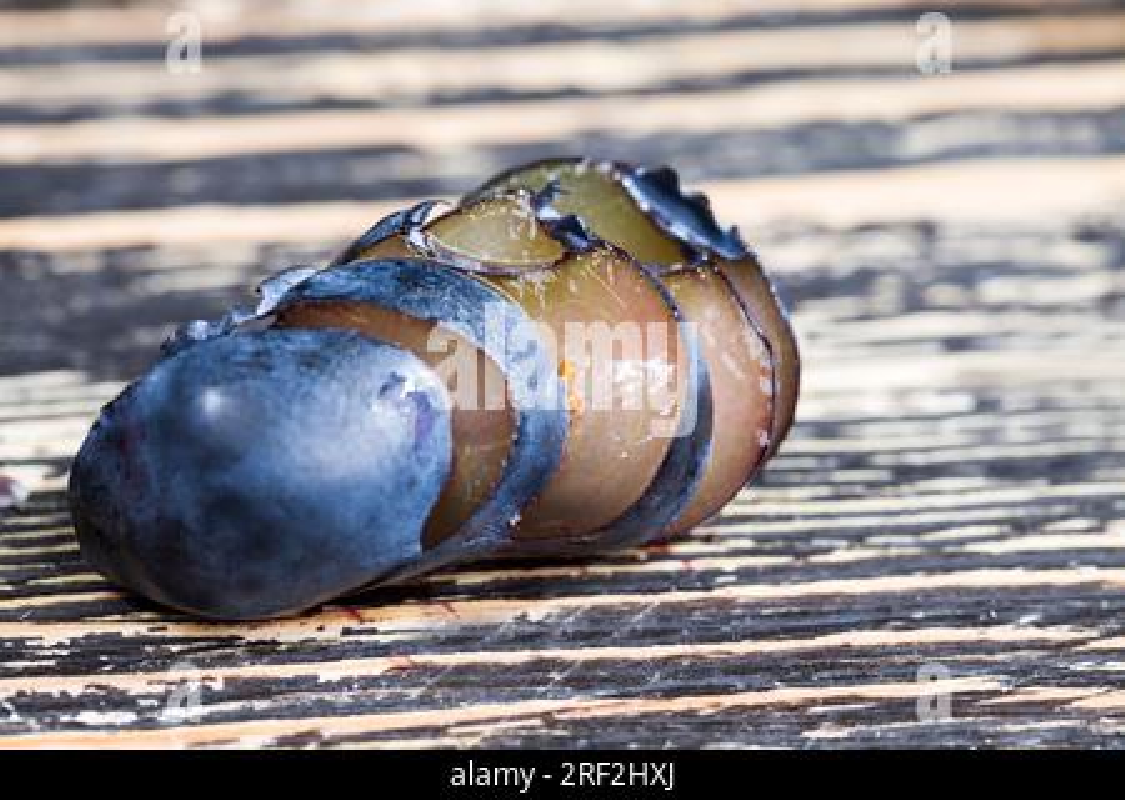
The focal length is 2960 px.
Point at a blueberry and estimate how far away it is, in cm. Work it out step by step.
Position in the image: (261, 471)
Opposite edges: (76, 521), (446, 421)
Size in the image = sqrt((446 - 76)^2 + (521 - 421)^2) = 383 px
Physical size ≈ 1.2 cm
Distance = focal length * physical size / size in the image = 2960 * 1.2 / 383 = 9.3 cm
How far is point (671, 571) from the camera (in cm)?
10.3
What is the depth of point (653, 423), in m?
0.098
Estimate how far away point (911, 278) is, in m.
0.132
